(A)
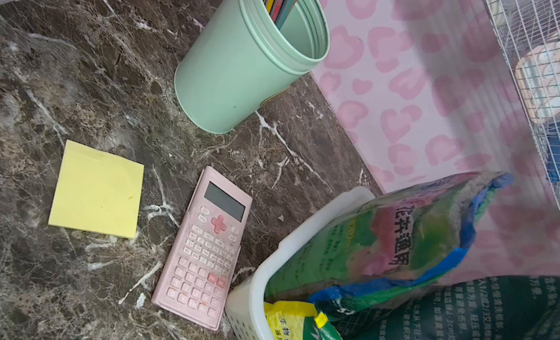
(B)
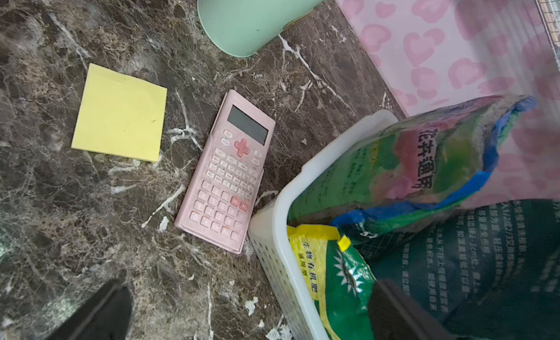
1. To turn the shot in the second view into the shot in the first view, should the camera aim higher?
yes
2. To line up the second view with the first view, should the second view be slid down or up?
down
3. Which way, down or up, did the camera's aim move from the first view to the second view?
down
